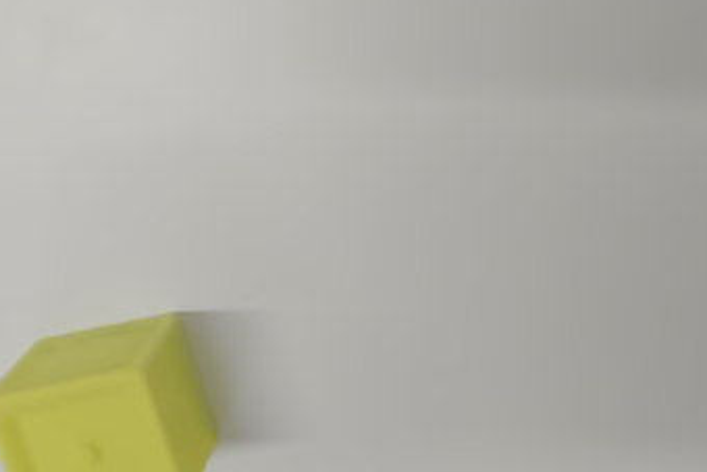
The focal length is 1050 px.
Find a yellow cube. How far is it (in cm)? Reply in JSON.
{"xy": [98, 423], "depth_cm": 34.8}
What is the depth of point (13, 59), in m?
0.360
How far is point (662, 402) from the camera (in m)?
0.402
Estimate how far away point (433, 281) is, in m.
0.386
